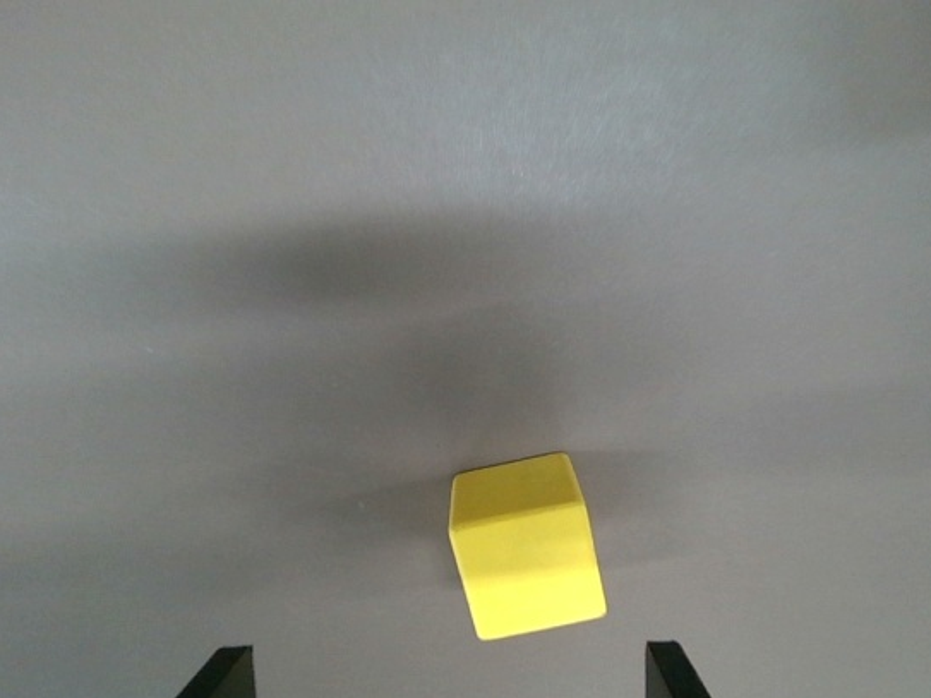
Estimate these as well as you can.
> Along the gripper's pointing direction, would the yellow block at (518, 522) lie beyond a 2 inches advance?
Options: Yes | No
Yes
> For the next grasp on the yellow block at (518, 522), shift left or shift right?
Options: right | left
right
